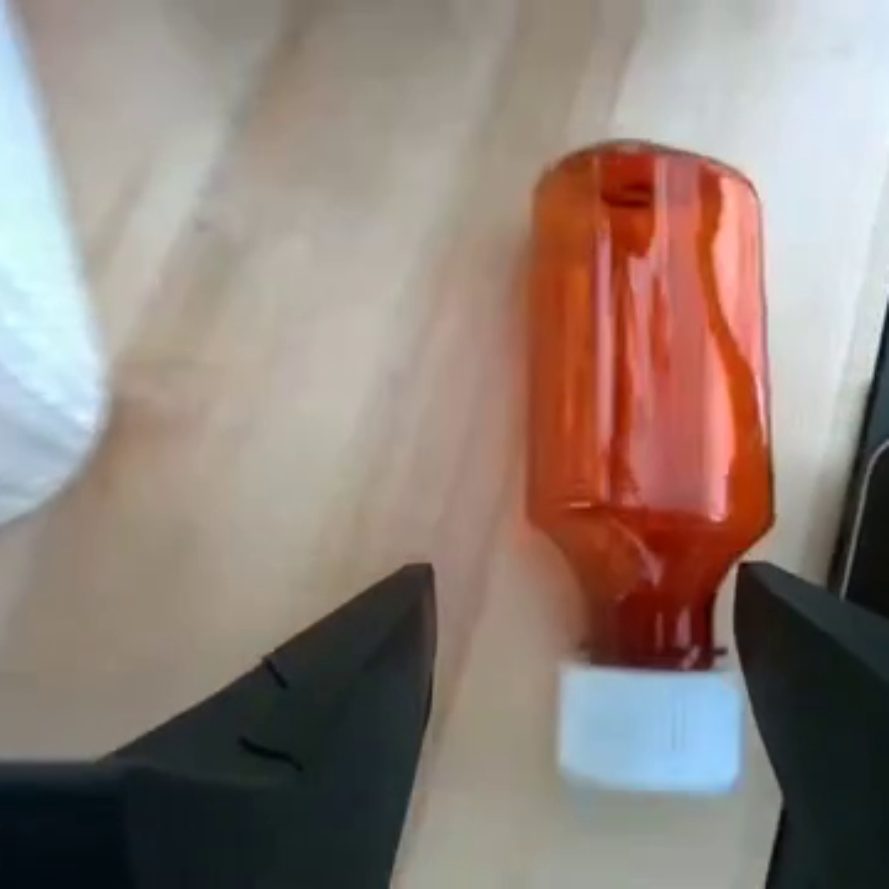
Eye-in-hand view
Where does the bottle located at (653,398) sit, left or right, with respect to the gripper?
Right.

Along the approach vector, what's the offset from the TCP to the bottle? No need to be exact.
3 centimeters.

